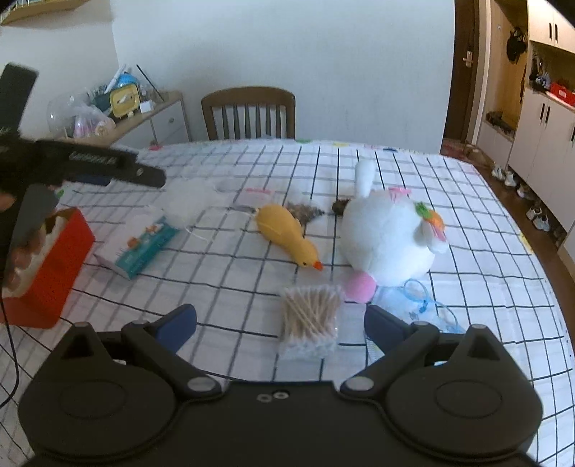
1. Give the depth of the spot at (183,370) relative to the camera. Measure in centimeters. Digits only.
6.1
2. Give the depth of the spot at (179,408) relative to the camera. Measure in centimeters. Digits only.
4.8
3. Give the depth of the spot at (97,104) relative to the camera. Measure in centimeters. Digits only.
78.6
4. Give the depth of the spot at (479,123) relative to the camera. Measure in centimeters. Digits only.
207.3
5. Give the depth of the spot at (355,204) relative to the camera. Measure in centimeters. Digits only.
25.9
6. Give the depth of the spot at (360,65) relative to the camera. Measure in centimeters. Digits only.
93.6
